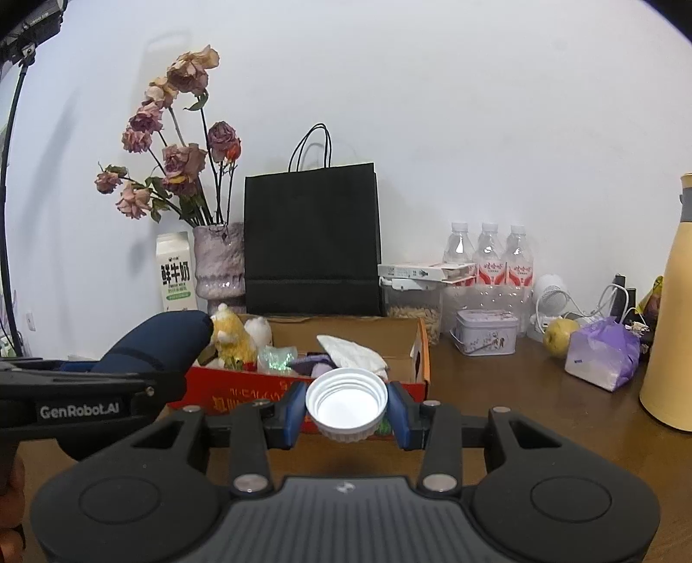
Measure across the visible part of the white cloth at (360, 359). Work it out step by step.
True span ≈ 8.0 cm
Edge pixels: (321, 347), (389, 368)
Span in pixels = √((389 − 321)² + (368 − 347)²) = 71 px
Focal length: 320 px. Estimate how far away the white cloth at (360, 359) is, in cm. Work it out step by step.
Depth = focal length × true span ÷ span in pixels = 320 × 8.0 ÷ 71 = 36.1 cm
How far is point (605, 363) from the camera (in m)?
0.345
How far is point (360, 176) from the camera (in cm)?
49.8
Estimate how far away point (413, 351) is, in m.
0.501
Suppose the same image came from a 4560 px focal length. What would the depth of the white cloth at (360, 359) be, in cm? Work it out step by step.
Depth = focal length × true span ÷ span in pixels = 4560 × 8.0 ÷ 71 = 513.8 cm
